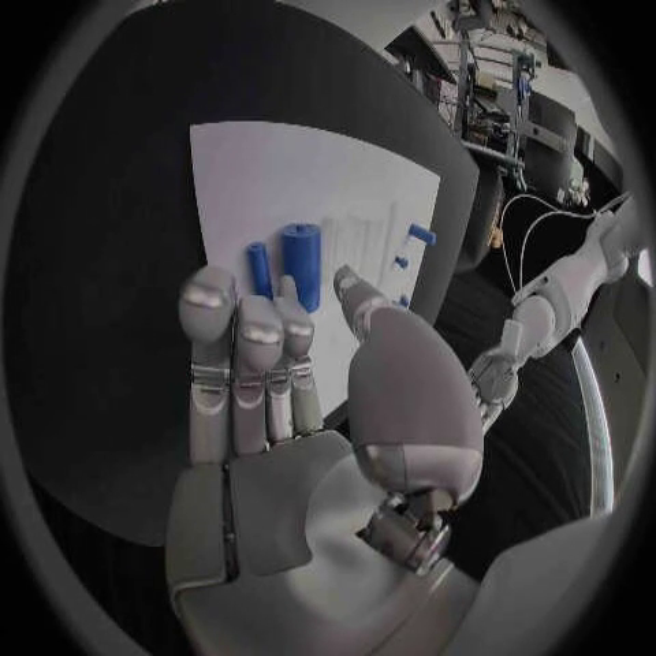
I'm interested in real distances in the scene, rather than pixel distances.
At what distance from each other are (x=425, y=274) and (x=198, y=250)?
1.497 ft

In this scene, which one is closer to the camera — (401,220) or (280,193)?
(280,193)

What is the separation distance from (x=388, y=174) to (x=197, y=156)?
19.9cm

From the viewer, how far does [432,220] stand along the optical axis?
0.309 meters

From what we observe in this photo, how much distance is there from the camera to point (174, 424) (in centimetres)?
15.4

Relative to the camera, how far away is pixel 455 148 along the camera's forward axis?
0.840 feet

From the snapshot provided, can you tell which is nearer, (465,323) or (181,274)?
(181,274)

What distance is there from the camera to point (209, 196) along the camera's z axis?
9.8cm

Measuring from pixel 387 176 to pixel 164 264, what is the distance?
0.771 ft

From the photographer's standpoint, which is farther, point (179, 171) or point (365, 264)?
point (365, 264)

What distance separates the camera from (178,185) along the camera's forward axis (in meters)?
0.083

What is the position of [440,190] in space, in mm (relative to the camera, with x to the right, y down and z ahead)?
(236, -218, 282)

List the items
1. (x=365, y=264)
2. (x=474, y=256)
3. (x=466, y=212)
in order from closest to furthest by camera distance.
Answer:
(x=365, y=264)
(x=466, y=212)
(x=474, y=256)

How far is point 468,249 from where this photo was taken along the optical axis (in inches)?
41.39

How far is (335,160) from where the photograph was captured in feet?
0.462

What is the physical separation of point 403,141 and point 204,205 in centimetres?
23.6

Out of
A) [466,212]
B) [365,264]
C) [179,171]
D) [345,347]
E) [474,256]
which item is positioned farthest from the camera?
[474,256]

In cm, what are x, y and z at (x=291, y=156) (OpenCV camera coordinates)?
(-2.4, -10.7, 11.9)

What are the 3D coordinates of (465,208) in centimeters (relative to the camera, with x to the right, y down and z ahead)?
(45.6, -30.3, 43.3)

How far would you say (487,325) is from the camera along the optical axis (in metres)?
1.402

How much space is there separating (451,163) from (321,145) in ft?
1.115

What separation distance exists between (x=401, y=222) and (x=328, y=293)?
0.144m

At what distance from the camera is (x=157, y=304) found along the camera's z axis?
10.6 centimetres
